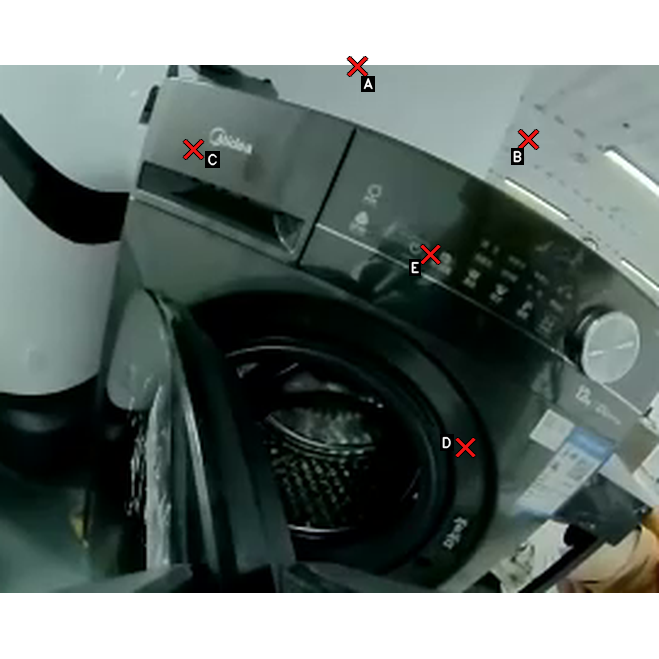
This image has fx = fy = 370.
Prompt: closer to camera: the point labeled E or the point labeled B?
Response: the point labeled E

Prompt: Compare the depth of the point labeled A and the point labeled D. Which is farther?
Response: the point labeled A

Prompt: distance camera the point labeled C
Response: roughly 33 cm

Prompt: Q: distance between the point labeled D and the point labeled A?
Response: roughly 170 cm

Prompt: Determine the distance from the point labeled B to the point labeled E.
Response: roughly 465 cm

